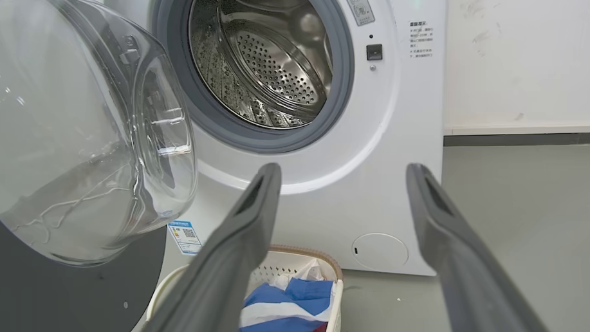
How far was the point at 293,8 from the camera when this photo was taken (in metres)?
0.803

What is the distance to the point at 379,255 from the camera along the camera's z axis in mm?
633

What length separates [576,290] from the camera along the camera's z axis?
0.544 meters

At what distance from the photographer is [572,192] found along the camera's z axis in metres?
0.751

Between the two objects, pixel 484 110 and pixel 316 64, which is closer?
pixel 316 64

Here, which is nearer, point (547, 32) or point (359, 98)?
point (359, 98)

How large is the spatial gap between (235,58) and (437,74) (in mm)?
638

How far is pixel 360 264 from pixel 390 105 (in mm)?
363

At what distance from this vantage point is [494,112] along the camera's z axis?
95.7 centimetres

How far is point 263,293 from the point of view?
0.584 metres

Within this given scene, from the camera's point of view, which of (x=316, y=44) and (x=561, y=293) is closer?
(x=561, y=293)

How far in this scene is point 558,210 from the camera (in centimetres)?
71.6

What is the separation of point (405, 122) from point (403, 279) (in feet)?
1.246

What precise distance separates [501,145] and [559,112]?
196mm

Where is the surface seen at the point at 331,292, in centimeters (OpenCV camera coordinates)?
(6.1, 20.9, 53.0)

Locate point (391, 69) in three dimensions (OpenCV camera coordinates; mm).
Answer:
(138, -139, 440)

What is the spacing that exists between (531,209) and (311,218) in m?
0.584

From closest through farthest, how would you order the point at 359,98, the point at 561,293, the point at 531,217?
the point at 359,98
the point at 561,293
the point at 531,217

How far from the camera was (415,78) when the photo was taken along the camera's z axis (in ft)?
1.377

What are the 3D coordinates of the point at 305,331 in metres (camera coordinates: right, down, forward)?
(0.017, 0.266, 0.520)

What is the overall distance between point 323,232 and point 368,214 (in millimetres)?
109

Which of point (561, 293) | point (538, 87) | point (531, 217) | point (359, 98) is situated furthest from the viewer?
point (538, 87)

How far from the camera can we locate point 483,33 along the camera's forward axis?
0.851m
